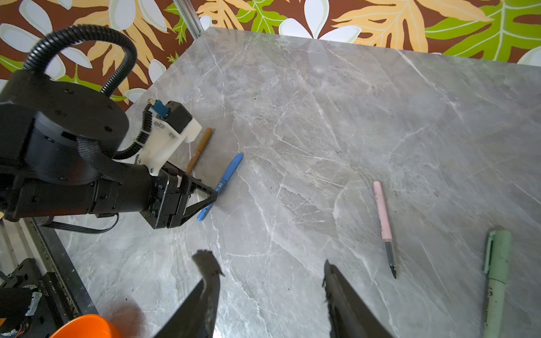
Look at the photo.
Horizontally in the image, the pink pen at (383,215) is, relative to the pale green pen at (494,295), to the left.
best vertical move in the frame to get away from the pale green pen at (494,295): up
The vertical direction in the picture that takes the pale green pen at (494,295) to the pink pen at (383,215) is up.
